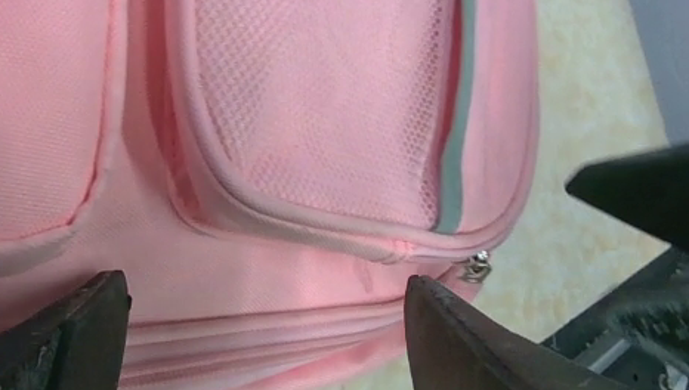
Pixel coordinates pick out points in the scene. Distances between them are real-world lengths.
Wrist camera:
How far off is the spot at pixel (x=392, y=282) from the spot at pixel (x=326, y=142)? Round it. Spell it out.
Five centimetres.
Estimate the distance from the camera to the spot at pixel (x=330, y=219). Round it. Spell it out.
Sixteen centimetres.
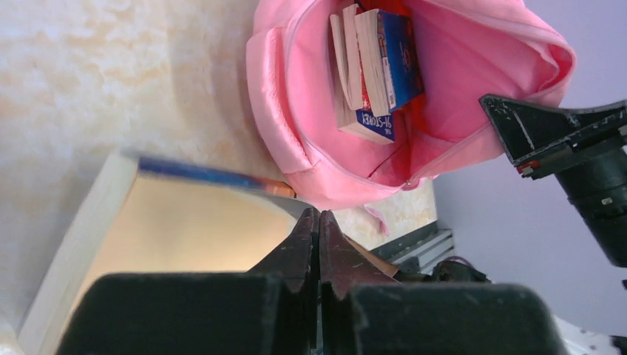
How far off is the spot at pixel (x=140, y=63) from the spot at pixel (x=210, y=128)? Round it. Spell it out.
Nine centimetres.
Estimate the distance from the camera to the spot at pixel (x=140, y=63). Round it. Spell it out.
Thirty centimetres.
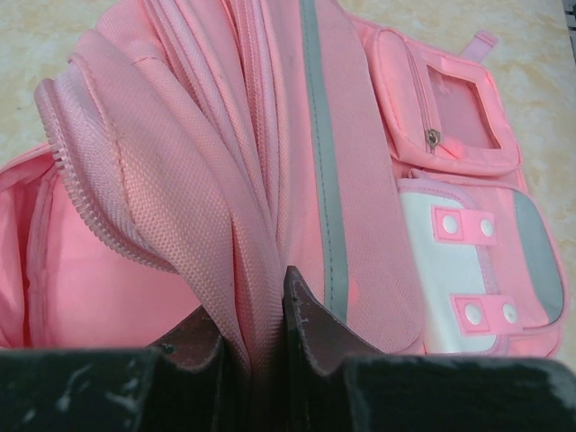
How far off is the spot at pixel (x=210, y=301) from the spot at pixel (x=237, y=304)? Round it. Spell it out.
One centimetre.
Estimate the distance from the camera to the spot at pixel (x=443, y=242). Round it. Spell it out.
Twenty-seven centimetres.
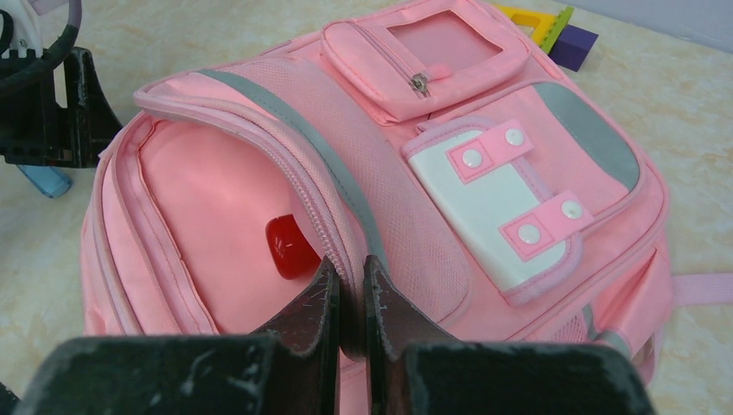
How far off is the spot at pixel (x=372, y=225) from the spot at pixel (x=109, y=188)? Round it. Spell it out.
Seventeen centimetres.
Estimate the distance from the camera to the spot at pixel (x=609, y=165). Round it. Spell it out.
Twenty-seven centimetres.
